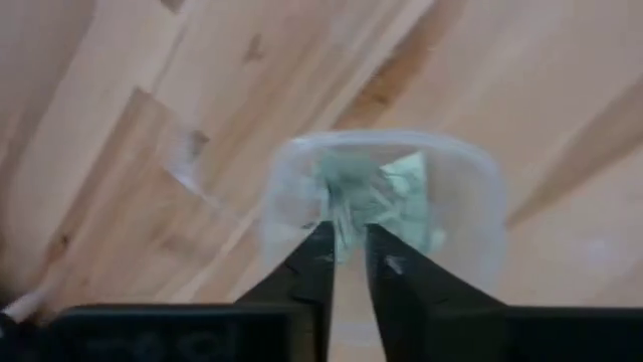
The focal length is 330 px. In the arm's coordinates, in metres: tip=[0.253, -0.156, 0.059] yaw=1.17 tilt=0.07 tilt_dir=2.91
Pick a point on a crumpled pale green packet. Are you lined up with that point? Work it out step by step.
Crumpled pale green packet: at (346, 196)
Where the gripper would land: (346, 191)
Offset right in the picture ≈ 0.000 m
Offset up in the picture ≈ -0.002 m
Picture right, in the arm's axes = (cos(yaw), sin(yaw)) = (cos(1.17), sin(1.17)) = (0.390, 0.921)
Picture up, in the arm's axes = (-sin(yaw), cos(yaw)) = (-0.921, 0.390)
Move = offset right × picture right + offset up × picture up = 0.000 × (0.390, 0.921) + (-0.002) × (-0.921, 0.390) = (0.002, -0.001) m
New position = tip + move = (0.253, -0.156) + (0.002, -0.001) = (0.255, -0.157) m
Length of the move = √(0.002² + (-0.001)²) = 0.002 m
Lined up (within 0.02 m)? 0.002 < 0.02, so yes
